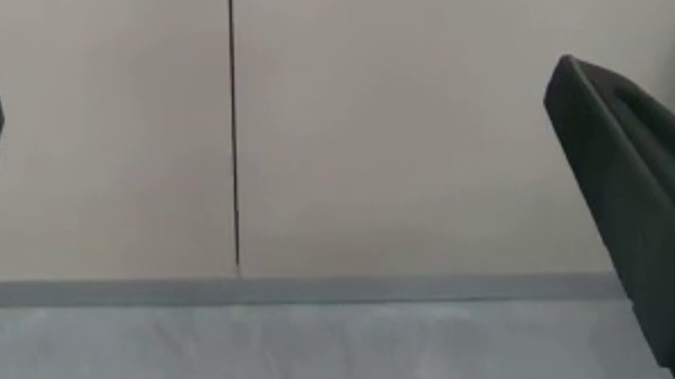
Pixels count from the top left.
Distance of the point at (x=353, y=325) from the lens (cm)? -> 87.0 cm.
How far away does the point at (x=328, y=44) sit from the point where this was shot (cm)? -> 60.1 cm.
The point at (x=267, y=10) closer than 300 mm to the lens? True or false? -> False.
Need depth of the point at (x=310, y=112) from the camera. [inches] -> 25.5 in.
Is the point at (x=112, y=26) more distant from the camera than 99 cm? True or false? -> False.
